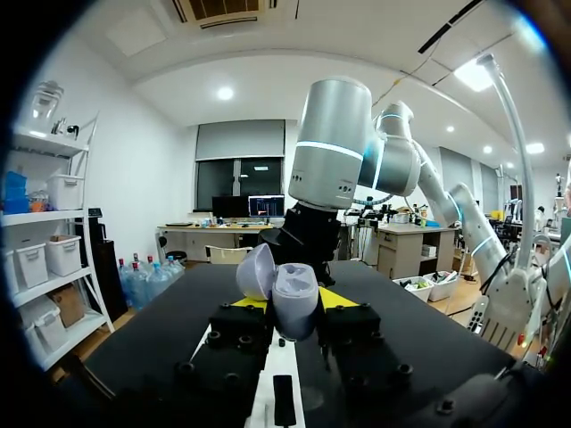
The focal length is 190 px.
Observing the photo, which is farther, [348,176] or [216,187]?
[216,187]

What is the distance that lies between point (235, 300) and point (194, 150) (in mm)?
3160

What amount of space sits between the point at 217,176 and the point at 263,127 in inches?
44.65

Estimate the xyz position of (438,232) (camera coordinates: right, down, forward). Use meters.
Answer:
(1.635, 0.165, 1.668)

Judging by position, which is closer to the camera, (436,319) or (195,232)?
(436,319)

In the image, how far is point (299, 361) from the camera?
0.22 meters

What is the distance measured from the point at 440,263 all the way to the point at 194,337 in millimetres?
2331

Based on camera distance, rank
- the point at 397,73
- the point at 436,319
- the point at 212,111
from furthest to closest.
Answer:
the point at 212,111 > the point at 397,73 > the point at 436,319

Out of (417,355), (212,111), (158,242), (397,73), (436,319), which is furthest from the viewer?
(212,111)

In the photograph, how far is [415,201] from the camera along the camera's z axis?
279.0 cm

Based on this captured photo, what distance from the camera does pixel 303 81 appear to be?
1797 mm

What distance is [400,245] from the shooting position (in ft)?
5.29

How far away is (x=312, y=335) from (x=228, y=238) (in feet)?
8.68

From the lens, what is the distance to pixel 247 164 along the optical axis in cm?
295.6

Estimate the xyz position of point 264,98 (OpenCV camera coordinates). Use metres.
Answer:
(-0.402, -1.618, 2.158)

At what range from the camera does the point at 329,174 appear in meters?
0.22

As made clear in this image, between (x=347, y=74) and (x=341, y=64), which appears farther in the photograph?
(x=347, y=74)

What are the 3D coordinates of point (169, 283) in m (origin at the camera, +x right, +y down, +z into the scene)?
(-1.112, 0.585, 1.341)

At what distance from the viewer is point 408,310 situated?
326 millimetres

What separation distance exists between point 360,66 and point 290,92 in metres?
0.98

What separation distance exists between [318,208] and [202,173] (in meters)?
3.19

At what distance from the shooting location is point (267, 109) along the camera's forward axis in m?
2.46

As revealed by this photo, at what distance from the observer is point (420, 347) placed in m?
0.20
